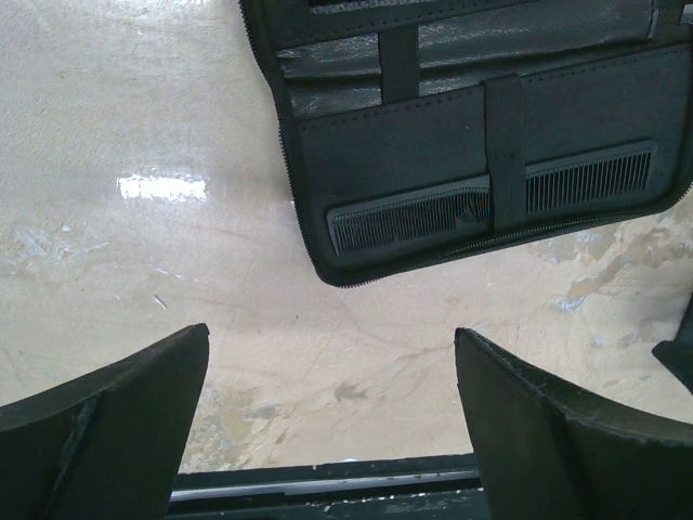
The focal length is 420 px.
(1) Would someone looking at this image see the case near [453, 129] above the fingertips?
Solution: Yes.
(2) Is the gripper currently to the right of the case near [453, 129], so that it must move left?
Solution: No.
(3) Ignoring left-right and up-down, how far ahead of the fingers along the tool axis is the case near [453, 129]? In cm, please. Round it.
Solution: 11 cm.
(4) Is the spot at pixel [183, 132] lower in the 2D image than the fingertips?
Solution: No.
